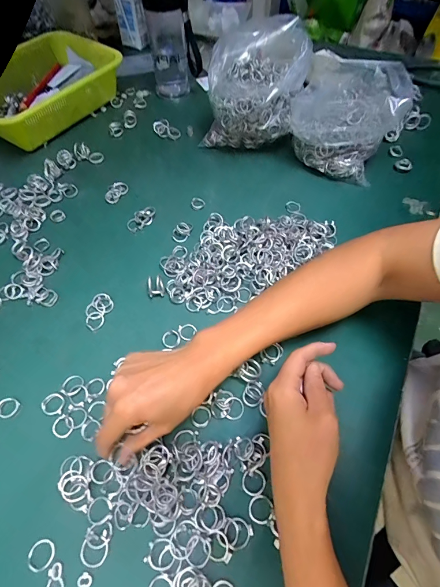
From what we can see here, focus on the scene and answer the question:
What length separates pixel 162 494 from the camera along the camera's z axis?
0.29 metres

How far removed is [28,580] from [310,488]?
0.24 metres

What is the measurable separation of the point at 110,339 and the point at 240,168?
1.140ft

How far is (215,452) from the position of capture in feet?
1.00

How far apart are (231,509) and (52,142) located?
2.012 ft

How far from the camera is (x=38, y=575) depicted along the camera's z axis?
268 mm

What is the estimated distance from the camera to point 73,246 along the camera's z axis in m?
0.45

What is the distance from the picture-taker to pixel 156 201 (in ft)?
1.64

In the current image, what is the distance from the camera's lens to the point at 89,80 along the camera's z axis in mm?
587

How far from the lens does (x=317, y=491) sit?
22.2cm

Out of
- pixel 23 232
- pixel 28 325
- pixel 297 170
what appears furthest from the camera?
pixel 297 170

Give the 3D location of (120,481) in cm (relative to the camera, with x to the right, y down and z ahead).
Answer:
(-8.9, 16.9, 29.9)

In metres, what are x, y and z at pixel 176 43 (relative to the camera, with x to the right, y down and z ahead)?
(-0.078, -0.449, 0.597)

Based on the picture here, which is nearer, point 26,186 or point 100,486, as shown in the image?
point 100,486

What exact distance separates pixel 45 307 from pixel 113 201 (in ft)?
0.62

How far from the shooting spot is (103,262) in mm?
441

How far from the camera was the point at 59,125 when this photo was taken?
579 mm

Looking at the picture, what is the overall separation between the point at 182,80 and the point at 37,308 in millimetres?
519

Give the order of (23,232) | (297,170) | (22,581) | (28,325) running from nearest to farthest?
1. (22,581)
2. (28,325)
3. (23,232)
4. (297,170)

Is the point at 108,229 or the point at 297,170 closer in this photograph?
the point at 108,229

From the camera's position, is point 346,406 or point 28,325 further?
point 28,325

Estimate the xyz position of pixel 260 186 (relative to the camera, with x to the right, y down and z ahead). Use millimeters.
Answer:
(64, -170, 527)

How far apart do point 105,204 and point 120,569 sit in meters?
0.43
